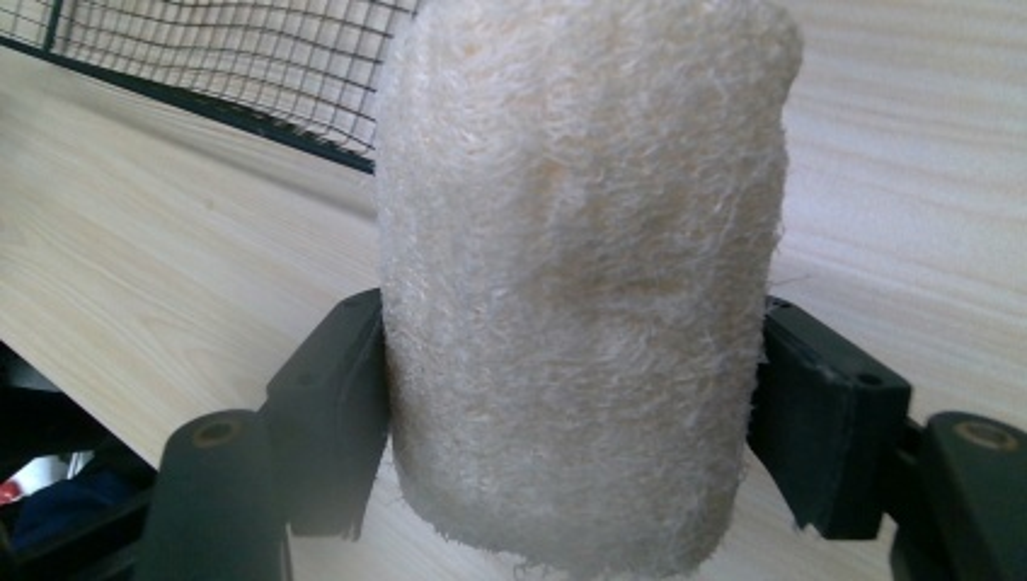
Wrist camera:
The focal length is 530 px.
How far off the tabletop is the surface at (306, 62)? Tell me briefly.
Measured up from the tabletop, the surface at (306, 62) is at 0 mm.
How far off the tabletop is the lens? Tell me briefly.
The camera is 199 mm above the tabletop.
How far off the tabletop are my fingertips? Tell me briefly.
To bring its tips level with the tabletop, the hand must descend 91 mm.
